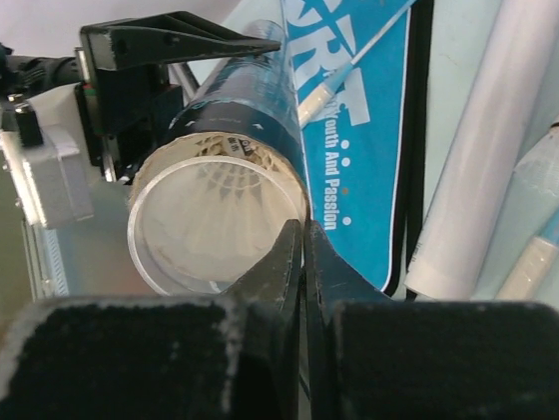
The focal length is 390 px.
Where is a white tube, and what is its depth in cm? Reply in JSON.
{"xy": [445, 265], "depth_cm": 37.2}
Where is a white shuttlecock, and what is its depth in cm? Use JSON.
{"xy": [554, 167], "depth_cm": 37.3}
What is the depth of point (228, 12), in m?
0.781
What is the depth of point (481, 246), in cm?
37.6
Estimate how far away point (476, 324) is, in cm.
3.3
